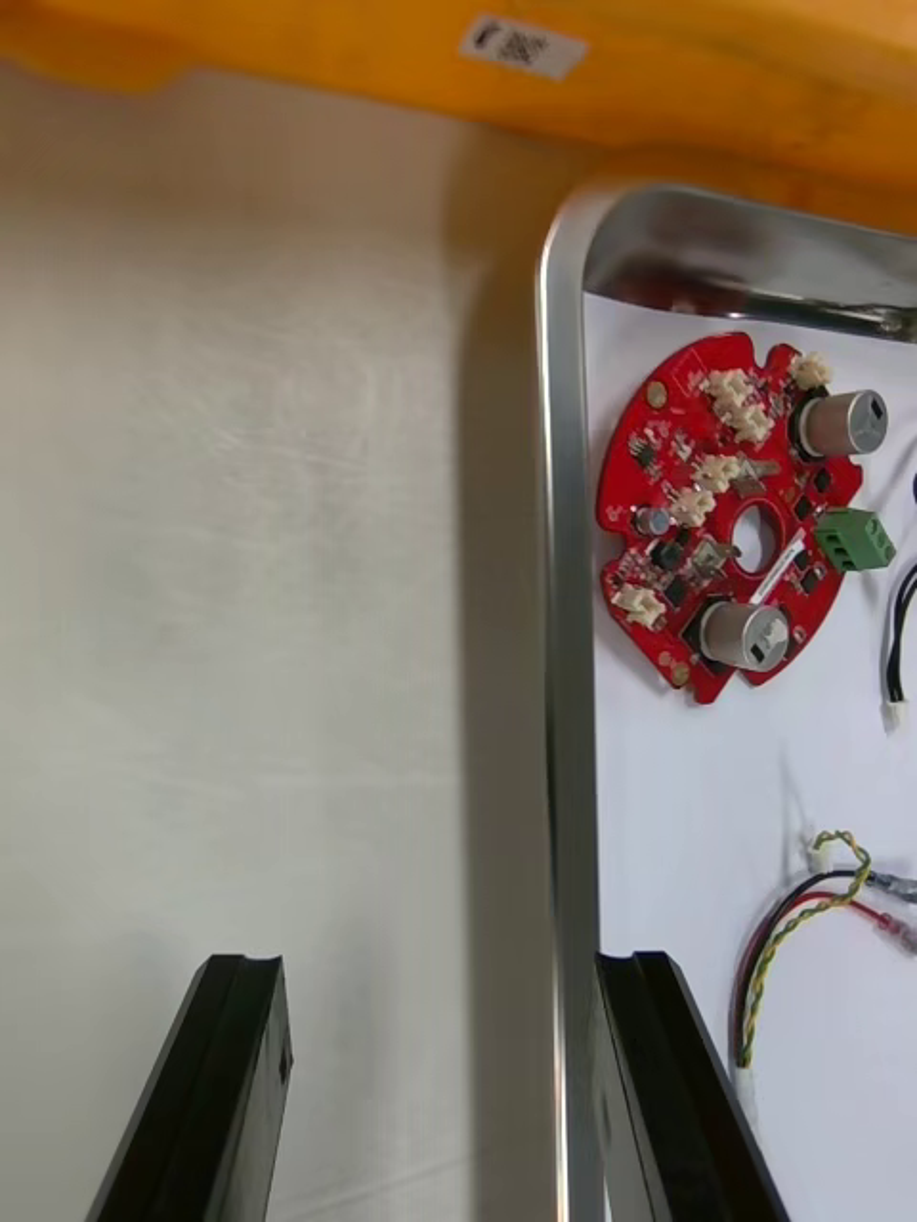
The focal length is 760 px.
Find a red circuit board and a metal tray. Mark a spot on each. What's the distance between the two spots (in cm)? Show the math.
Red circuit board: at (654, 447), depth ≈ 17.9 cm
Metal tray: at (658, 243), depth ≈ 17.3 cm
Difference across the image ≈ 4.6 cm
Depth difference = 17.9 − 17.3 = 0.6 cm
Distance = √(difference across the image² + depth difference²) = √(4.6² + 0.6²) = 4.6 cm
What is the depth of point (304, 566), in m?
0.166
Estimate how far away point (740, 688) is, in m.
0.209
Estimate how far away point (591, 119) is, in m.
0.174
